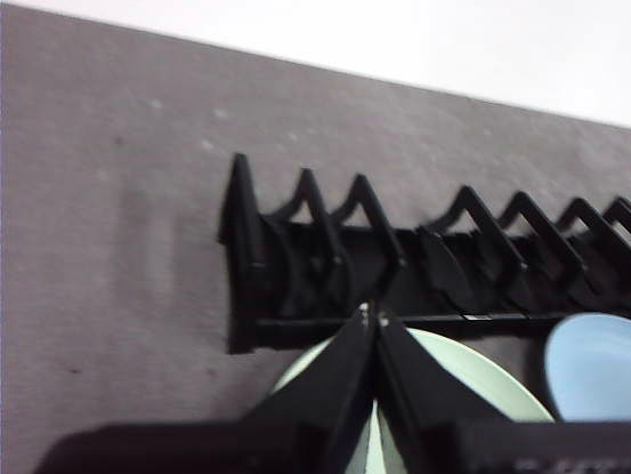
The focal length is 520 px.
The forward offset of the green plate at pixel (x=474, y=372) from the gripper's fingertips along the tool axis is 198 mm.
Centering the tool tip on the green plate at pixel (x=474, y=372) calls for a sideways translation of 69 mm to the right.
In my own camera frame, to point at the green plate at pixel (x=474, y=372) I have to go down.
